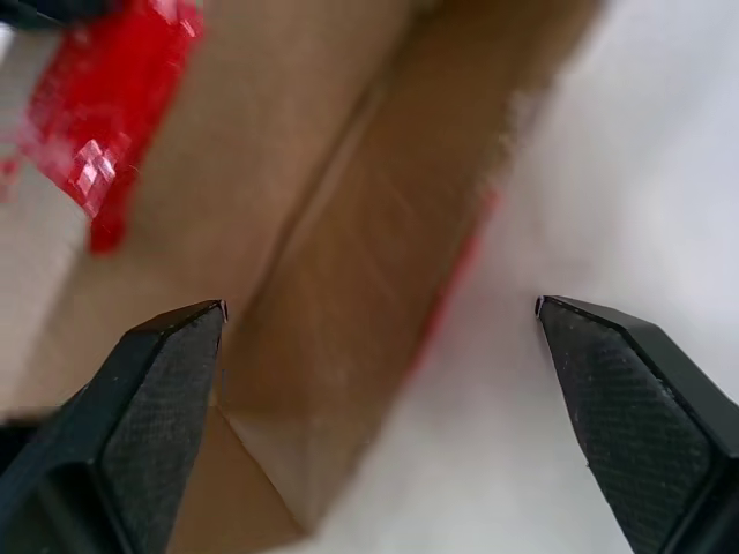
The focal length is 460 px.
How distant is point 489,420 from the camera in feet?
0.327

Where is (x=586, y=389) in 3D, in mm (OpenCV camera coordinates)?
(41, 21, 82)

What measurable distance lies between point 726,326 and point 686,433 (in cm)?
4.3

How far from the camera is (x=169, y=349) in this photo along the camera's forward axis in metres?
0.072

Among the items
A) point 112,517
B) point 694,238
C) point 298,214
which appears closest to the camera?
point 112,517

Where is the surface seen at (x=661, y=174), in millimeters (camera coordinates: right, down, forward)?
(64, -22, 96)

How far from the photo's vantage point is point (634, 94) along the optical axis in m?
0.098

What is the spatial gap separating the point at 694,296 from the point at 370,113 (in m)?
0.090

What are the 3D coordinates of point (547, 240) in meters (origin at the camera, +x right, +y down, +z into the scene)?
(0.042, -0.008, 0.103)

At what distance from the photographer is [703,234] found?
9.1cm

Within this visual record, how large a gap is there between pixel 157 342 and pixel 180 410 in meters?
0.013

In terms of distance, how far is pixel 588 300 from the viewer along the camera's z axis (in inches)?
3.92

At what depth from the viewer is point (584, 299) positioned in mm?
100

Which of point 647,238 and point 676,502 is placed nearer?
point 676,502

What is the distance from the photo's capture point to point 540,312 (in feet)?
0.325

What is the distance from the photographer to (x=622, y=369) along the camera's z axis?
0.071 metres

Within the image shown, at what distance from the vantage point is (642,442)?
6.6 cm

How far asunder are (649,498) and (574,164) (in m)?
0.068

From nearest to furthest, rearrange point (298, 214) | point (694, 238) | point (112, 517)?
point (112, 517)
point (694, 238)
point (298, 214)

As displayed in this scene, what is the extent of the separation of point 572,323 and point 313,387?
0.195 ft

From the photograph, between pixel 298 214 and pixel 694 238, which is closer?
pixel 694 238
